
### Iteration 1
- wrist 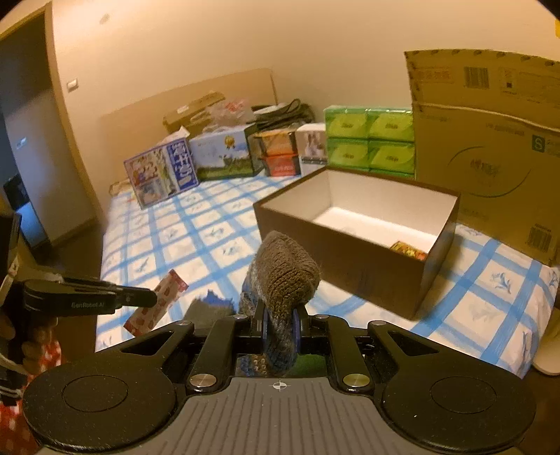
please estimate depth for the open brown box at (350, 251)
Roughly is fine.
In camera coordinates, the open brown box at (350, 251) has a depth of 0.38 m.
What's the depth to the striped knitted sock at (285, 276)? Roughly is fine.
From where the picture was taken, the striped knitted sock at (285, 276) is about 0.12 m away.

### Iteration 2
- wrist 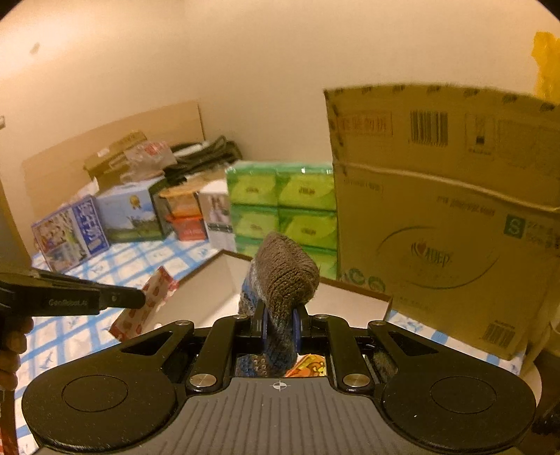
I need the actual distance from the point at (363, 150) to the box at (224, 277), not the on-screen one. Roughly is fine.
The straight-line distance between the point at (363, 150) and the box at (224, 277) is 0.37 m.

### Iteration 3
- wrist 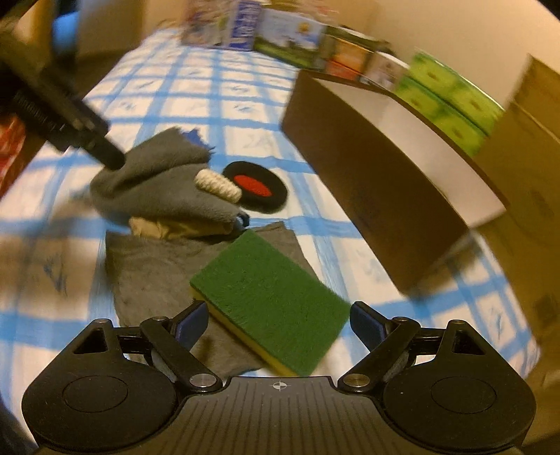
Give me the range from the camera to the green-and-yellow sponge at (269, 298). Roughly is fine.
The image puts the green-and-yellow sponge at (269, 298) at a depth of 0.19 m.
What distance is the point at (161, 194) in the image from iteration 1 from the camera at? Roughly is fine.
The z-distance from the camera to the point at (161, 194) in the image from iteration 1 is 1.01 m.
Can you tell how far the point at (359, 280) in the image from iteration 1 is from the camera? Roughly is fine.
From where the picture was taken, the point at (359, 280) in the image from iteration 1 is about 0.40 m away.

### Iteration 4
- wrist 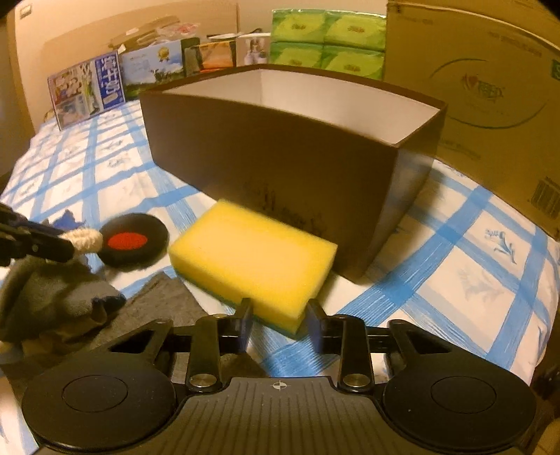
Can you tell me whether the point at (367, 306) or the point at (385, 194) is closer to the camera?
Checking the point at (367, 306) against the point at (385, 194), the one with less depth is the point at (385, 194).
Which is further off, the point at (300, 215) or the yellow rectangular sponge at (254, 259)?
Checking the point at (300, 215) against the yellow rectangular sponge at (254, 259), the farther from the camera turns out to be the point at (300, 215).

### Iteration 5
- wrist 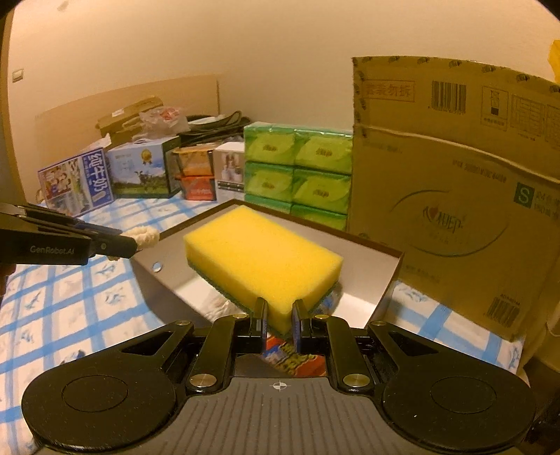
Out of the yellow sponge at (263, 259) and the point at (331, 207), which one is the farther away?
As for the yellow sponge at (263, 259) and the point at (331, 207), the farther away is the point at (331, 207).
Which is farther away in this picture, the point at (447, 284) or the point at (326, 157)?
Comparing how far the point at (447, 284) and the point at (326, 157) are from the camera, the farther is the point at (326, 157).
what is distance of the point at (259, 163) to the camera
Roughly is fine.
The estimated depth of the point at (259, 163) from the camera is 0.59 m.

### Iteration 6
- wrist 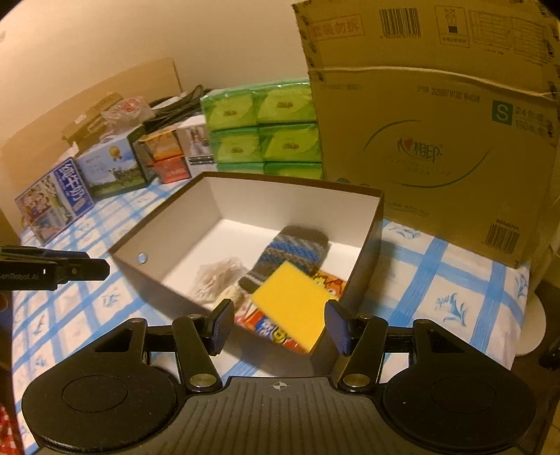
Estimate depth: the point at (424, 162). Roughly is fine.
From the viewpoint of this photo, the point at (424, 162) is 0.33 m away.
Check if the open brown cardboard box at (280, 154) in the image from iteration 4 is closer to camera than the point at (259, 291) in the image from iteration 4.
No
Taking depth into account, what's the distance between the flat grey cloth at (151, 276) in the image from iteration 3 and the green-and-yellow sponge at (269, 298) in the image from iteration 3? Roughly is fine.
A string stretched from the flat grey cloth at (151, 276) in the image from iteration 3 to the green-and-yellow sponge at (269, 298) in the image from iteration 3 would measure 0.11 m.
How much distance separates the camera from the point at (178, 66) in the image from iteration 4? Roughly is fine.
The distance between the lens and the point at (178, 66) in the image from iteration 4 is 0.67 m.
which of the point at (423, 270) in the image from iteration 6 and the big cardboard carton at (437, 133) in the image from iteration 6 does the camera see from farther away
As for the point at (423, 270) in the image from iteration 6 and the big cardboard carton at (437, 133) in the image from iteration 6, the farther away is the point at (423, 270) in the image from iteration 6.
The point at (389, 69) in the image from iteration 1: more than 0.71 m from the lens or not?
Yes
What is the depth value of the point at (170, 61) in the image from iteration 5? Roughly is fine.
The image puts the point at (170, 61) in the image from iteration 5 at a depth of 1.39 m.
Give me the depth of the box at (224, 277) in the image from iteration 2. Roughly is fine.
The camera is separated from the box at (224, 277) in the image from iteration 2 by 0.54 m.
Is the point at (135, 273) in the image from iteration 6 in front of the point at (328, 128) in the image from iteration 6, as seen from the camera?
Yes
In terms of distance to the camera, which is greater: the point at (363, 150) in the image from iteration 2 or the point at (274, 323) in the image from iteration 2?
Out of the point at (363, 150) in the image from iteration 2 and the point at (274, 323) in the image from iteration 2, the one further from the camera is the point at (363, 150) in the image from iteration 2.
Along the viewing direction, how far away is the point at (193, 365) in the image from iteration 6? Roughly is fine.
The point at (193, 365) in the image from iteration 6 appears at a camera distance of 0.06 m.
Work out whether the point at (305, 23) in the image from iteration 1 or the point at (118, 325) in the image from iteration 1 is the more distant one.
In terms of distance to the camera, between the point at (305, 23) in the image from iteration 1 and the point at (118, 325) in the image from iteration 1 the larger belongs to the point at (305, 23) in the image from iteration 1.
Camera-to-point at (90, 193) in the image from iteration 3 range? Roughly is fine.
The point at (90, 193) in the image from iteration 3 appears at a camera distance of 0.24 m.
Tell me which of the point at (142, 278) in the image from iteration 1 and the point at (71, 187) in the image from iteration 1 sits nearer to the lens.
Of the point at (142, 278) in the image from iteration 1 and the point at (71, 187) in the image from iteration 1, the one in front from the camera's view is the point at (142, 278) in the image from iteration 1.
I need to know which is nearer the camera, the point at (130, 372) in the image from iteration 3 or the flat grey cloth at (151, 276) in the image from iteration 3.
Between the flat grey cloth at (151, 276) in the image from iteration 3 and the point at (130, 372) in the image from iteration 3, the nearer to the camera turns out to be the point at (130, 372) in the image from iteration 3.
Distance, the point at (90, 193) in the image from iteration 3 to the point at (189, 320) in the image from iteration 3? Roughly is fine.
From the point at (90, 193) in the image from iteration 3 to the point at (189, 320) in the image from iteration 3 it is 0.25 m.
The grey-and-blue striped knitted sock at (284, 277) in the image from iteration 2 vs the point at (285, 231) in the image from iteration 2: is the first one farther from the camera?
No
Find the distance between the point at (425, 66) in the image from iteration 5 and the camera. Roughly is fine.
The image puts the point at (425, 66) in the image from iteration 5 at a depth of 0.27 m.
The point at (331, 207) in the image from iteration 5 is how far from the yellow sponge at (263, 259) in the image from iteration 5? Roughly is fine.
A straight line from the yellow sponge at (263, 259) in the image from iteration 5 to the point at (331, 207) in the image from iteration 5 would be 0.41 m long.
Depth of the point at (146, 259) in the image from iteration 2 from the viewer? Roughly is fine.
Looking through the camera, the point at (146, 259) in the image from iteration 2 is about 0.77 m away.
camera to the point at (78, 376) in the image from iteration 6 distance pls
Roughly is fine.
Measured from the camera, the point at (78, 376) in the image from iteration 6 is 0.05 m away.
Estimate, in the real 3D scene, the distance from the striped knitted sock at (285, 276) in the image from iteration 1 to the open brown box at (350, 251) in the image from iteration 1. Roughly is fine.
The striped knitted sock at (285, 276) in the image from iteration 1 and the open brown box at (350, 251) in the image from iteration 1 sit about 0.28 m from each other.
